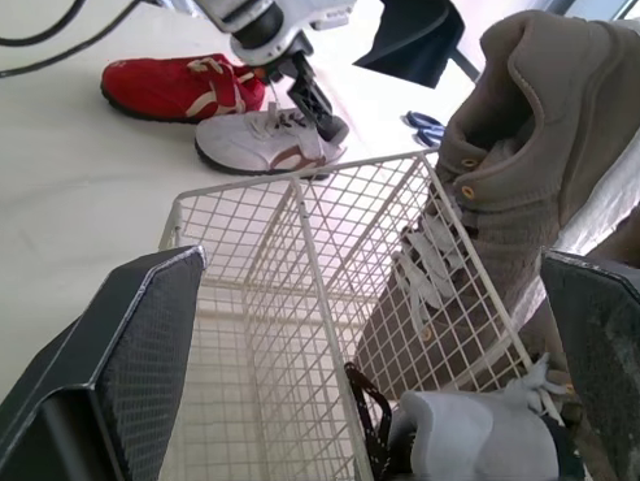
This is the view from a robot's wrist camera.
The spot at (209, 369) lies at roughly 355 mm from the camera.
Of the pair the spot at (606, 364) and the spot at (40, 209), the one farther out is the spot at (40, 209).
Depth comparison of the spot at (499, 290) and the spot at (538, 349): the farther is the spot at (499, 290).
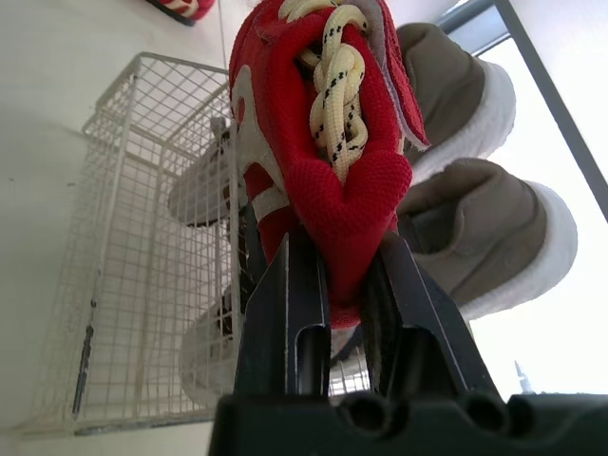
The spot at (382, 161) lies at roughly 72 mm from the camera.
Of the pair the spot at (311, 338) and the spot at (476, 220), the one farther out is the spot at (476, 220).
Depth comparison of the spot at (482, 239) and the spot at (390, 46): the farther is the spot at (482, 239).
